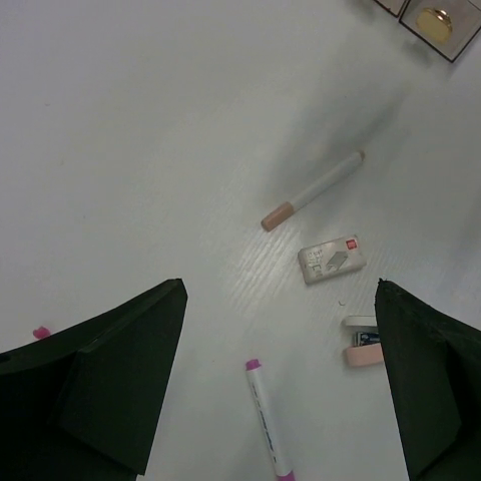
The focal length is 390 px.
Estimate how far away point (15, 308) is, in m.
0.317
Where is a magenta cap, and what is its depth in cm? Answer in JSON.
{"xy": [254, 363], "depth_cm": 32.8}
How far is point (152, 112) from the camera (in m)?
0.373
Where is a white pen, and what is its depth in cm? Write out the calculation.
Pixel: (354, 160)
Edge pixels: (262, 227), (364, 154)
Apparent size = √((364 - 262)² + (227 - 154)²) = 125 px
Real size ≈ 12.5 cm
Distance = focal length · real size / apparent size = 390 · 12.5 / 125 = 39.0 cm
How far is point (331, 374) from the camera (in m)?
0.339
